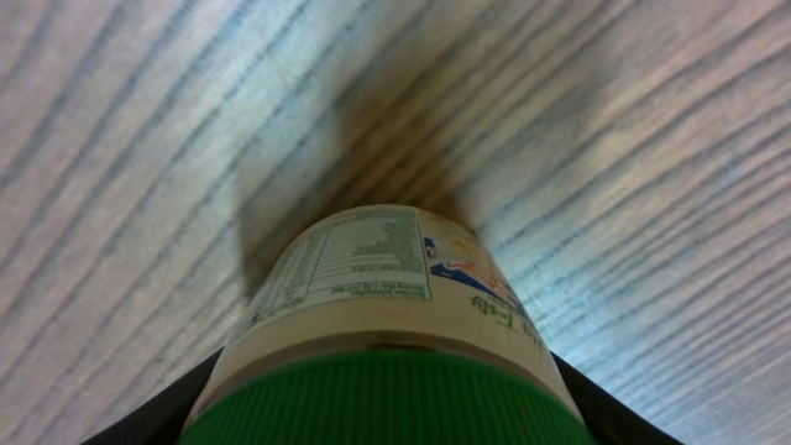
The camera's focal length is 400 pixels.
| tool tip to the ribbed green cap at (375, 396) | 1.8 in |
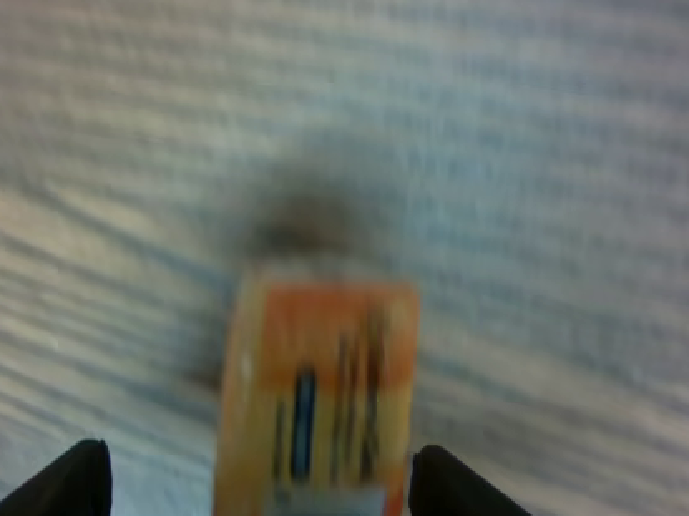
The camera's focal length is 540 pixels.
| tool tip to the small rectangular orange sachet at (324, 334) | 1.5 in |
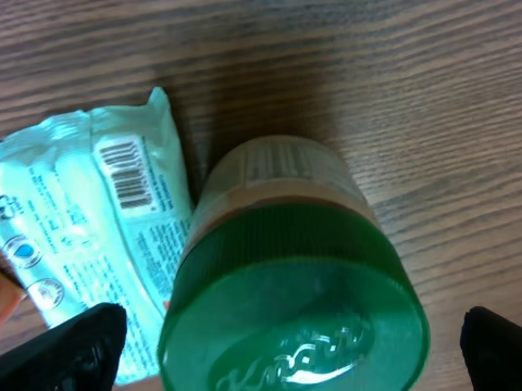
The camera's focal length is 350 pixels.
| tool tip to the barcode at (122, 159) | 3.3 in |
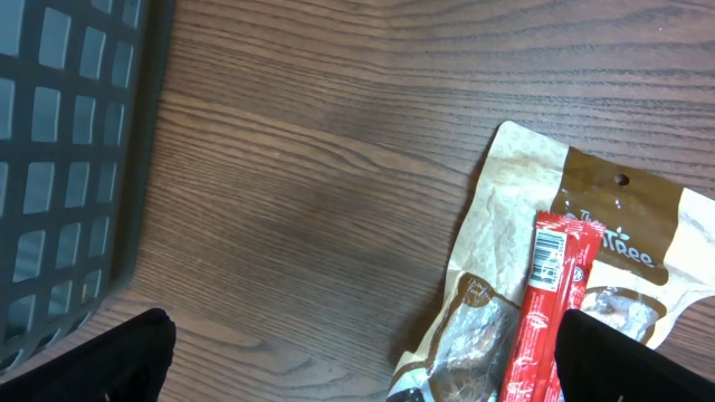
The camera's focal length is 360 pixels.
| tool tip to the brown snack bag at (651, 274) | 7.9 in |
